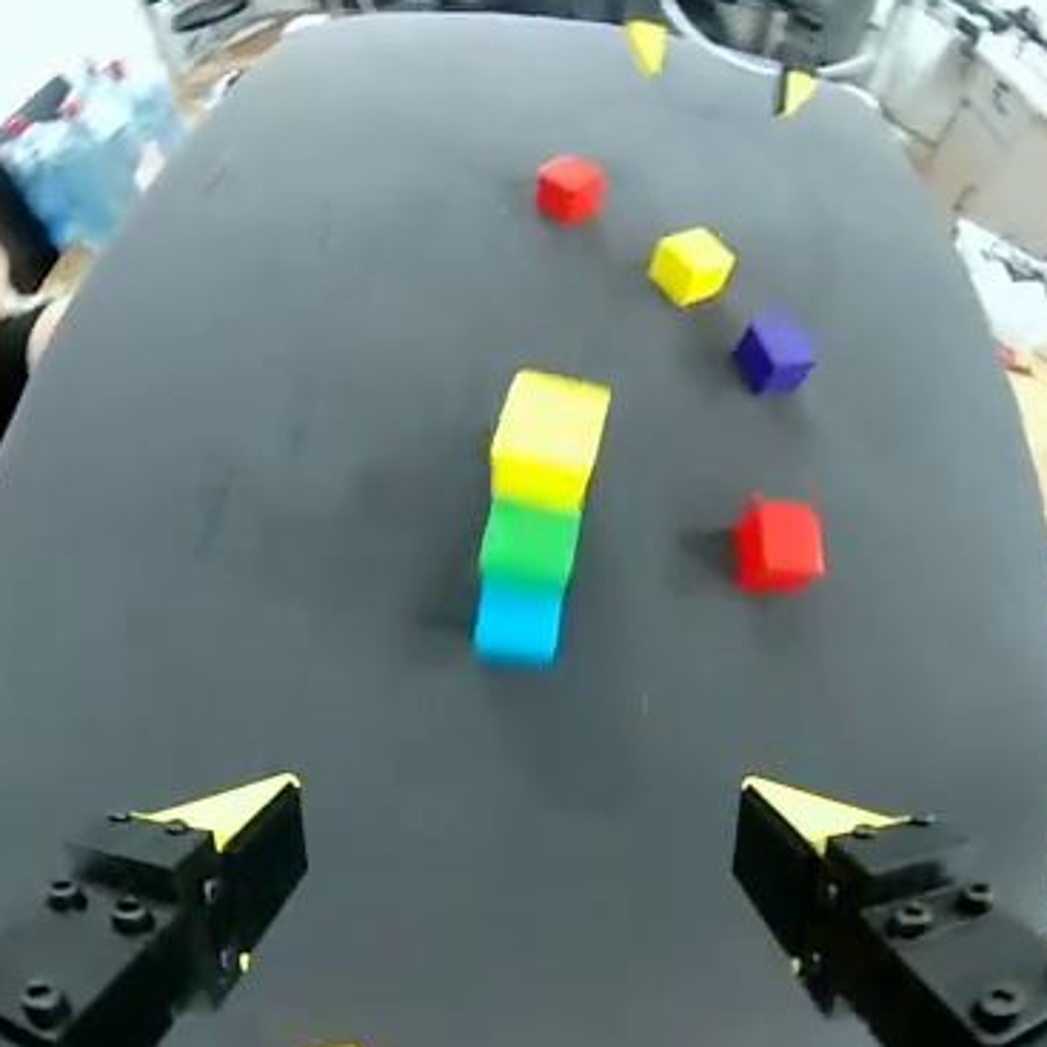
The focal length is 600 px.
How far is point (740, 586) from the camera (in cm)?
26.4
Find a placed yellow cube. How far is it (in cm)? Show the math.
Pixel: (552, 426)
Edges: (498, 429), (595, 453)
Size in pixels = √((595 - 498)² + (453 - 429)²) = 100 px
Actual size ≈ 3.0 cm
Depth = focal length × actual size / size in pixels = 600 × 3.0 / 100 = 18.0 cm
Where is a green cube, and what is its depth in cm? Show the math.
Pixel: (532, 543)
Edges: (482, 537), (575, 553)
Size in pixels = √((575 - 482)² + (553 - 537)²) = 94 px
Actual size ≈ 3.2 cm
Depth = focal length × actual size / size in pixels = 600 × 3.2 / 94 = 20.4 cm
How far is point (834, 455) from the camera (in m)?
0.290
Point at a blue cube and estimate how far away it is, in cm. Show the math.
Pixel: (520, 614)
Edges: (476, 617), (558, 630)
Size in pixels = √((558 - 476)² + (630 - 617)²) = 83 px
Actual size ≈ 3.1 cm
Depth = focal length × actual size / size in pixels = 600 × 3.1 / 83 = 22.4 cm
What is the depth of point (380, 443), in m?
0.278
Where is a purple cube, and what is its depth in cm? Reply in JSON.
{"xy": [771, 355], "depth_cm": 27.1}
